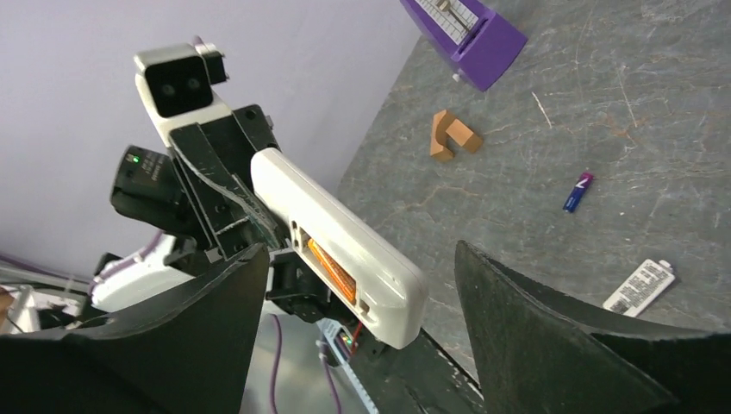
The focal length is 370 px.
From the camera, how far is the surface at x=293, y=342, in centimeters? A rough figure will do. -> 68 centimeters.
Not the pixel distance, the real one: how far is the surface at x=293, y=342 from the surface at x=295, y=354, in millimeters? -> 25 millimeters.
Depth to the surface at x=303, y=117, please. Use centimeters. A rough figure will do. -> 76 centimeters.
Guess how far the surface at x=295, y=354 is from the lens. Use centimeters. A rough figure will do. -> 66 centimeters.
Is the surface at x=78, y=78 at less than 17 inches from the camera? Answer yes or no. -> No.
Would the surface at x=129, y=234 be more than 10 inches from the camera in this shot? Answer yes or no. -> Yes.
